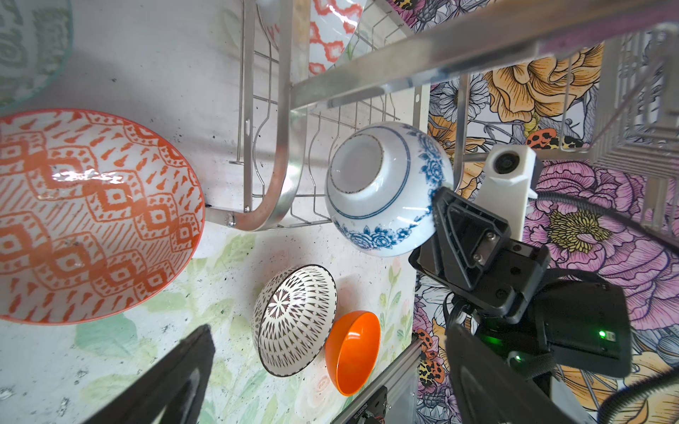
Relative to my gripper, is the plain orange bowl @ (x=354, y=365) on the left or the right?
right
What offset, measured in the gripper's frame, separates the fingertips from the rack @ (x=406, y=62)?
right 0.027 metres / up 0.091 metres / forward 0.031 metres
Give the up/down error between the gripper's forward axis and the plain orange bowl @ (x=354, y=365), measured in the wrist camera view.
down 0.303 metres
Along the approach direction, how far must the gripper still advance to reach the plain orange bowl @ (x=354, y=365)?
0.172 metres
